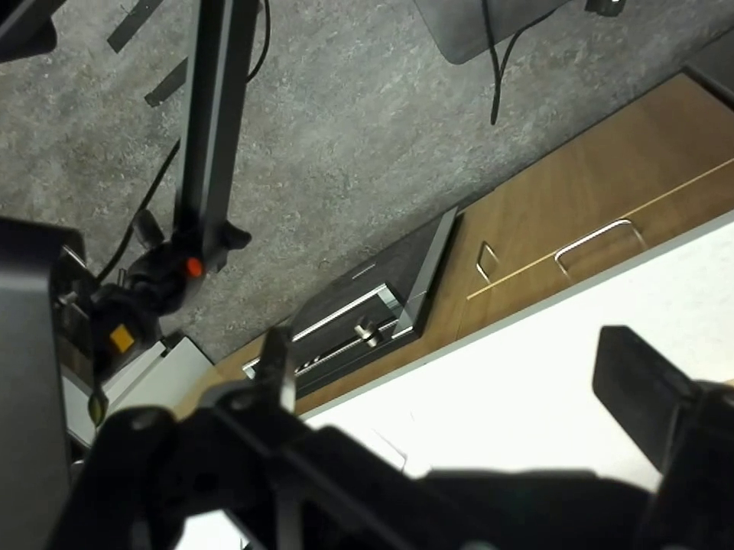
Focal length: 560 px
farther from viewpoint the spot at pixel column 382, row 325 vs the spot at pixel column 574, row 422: The spot at pixel column 382, row 325.
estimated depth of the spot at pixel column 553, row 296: 729 mm.
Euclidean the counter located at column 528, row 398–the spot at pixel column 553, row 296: 152 mm.
